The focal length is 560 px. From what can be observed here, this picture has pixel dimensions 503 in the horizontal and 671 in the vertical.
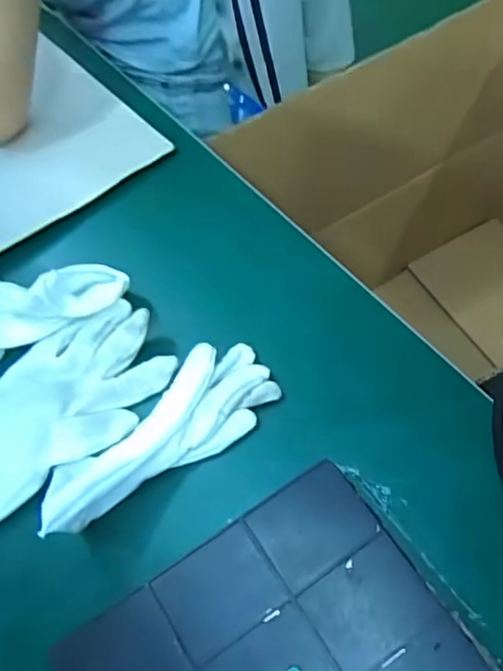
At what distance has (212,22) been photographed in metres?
1.192

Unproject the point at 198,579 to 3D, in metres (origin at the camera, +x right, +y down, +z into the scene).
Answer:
(-0.028, 0.141, 0.308)

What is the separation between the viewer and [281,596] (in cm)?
29.1

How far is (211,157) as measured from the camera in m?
0.535

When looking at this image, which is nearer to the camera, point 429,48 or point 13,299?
point 13,299

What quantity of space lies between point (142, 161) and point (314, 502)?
363 mm

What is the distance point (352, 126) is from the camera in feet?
2.308

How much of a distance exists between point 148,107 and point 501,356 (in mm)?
577

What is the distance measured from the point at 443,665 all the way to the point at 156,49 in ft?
2.397

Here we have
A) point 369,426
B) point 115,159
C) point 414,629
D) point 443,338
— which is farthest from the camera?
point 443,338

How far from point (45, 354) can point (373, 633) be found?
0.309m

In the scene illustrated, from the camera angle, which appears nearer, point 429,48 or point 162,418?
point 162,418

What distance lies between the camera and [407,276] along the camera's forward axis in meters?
0.928

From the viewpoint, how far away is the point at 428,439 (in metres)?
0.343

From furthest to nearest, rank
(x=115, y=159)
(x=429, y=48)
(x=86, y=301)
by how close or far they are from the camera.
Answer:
(x=429, y=48), (x=115, y=159), (x=86, y=301)

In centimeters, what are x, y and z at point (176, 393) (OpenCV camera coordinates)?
(-4.5, 4.3, 38.4)

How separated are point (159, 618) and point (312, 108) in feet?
1.825

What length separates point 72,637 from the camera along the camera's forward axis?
1.018 ft

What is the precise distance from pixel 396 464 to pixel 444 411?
49 mm

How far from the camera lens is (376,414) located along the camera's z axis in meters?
0.364

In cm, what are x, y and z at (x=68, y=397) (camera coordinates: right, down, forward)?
(-12.0, 4.8, 41.3)

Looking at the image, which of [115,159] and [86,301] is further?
[115,159]

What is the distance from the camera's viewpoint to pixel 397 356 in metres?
0.385
